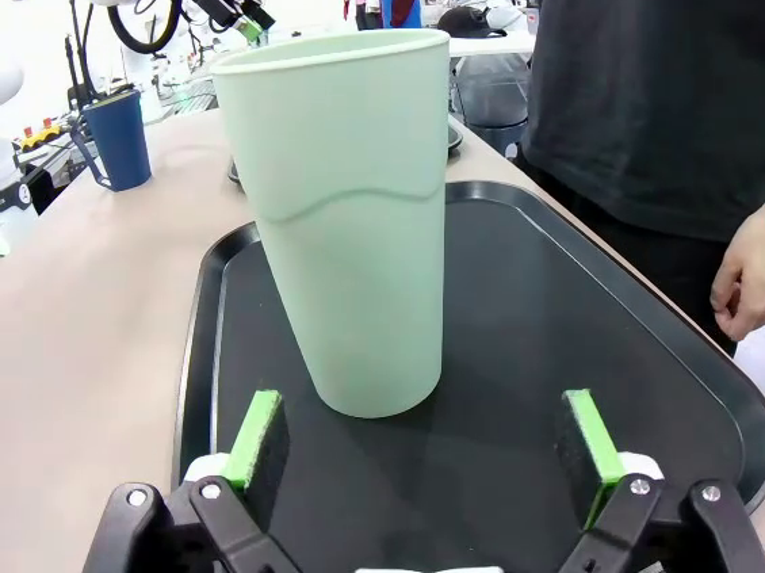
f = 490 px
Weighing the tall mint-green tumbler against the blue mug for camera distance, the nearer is the tall mint-green tumbler.
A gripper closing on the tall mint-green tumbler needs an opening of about 7.1 cm.
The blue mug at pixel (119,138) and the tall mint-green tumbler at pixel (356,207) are 51.5 cm apart.
